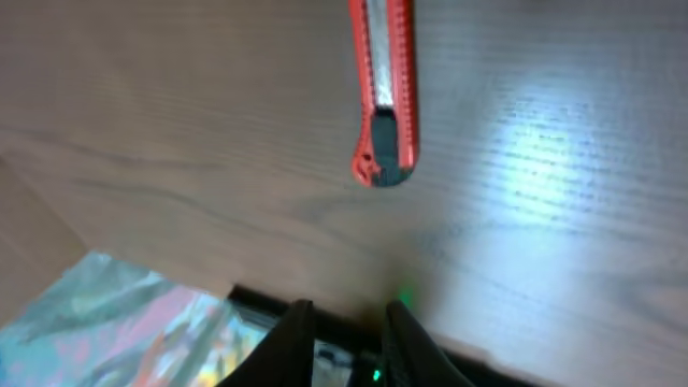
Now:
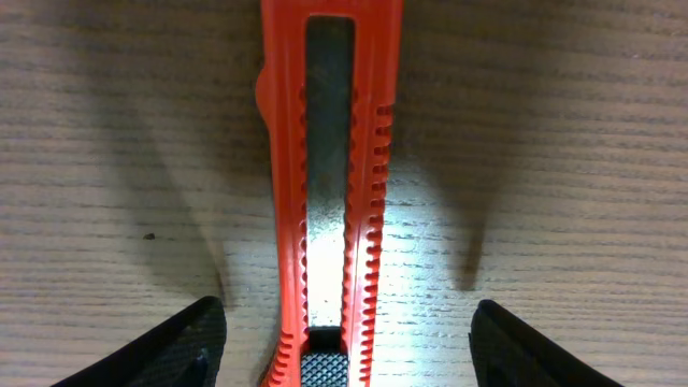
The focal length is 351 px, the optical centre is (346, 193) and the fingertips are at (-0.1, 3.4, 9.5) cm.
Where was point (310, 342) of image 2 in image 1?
[376, 111]
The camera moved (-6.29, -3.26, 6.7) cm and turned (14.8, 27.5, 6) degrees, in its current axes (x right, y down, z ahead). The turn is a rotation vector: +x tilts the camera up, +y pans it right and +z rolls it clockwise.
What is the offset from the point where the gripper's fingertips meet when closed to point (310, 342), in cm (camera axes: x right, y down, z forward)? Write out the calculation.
Match in image 1: (376, 111)
Lens distortion: small
With the camera's turn undone = (376, 111) rotated by (-14.8, -27.5, -6) degrees = (196, 208)
Shift in y = 208 − 342 = -134 px
Pixels from centre = 208 − 193 = 15 px
Depth = (focal length × move down − pixels from centre × move ahead) / shift = (351 × (-3.26) − 15 × 6.7) / (-134) = (-1144.26 − 100.5) / (-134) = -1244.76 / (-134) = 9.3 cm
Right of the camera = (x − centre x) × depth / focal length = (310 − 346) × 9.3 / 351 = -1.0 cm
Down from the camera = (y − centre y) × depth / focal length = (342 − 193) × 9.3 / 351 = 3.9 cm
From the fingertips = (right, down, depth) − fingertips = (-1.0, 3.9, 9.3) − (-0.1, 3.4, 9.5) = (-0.9, 0.5, -0.2) cm
Would closing now pinch that exact spot? yes
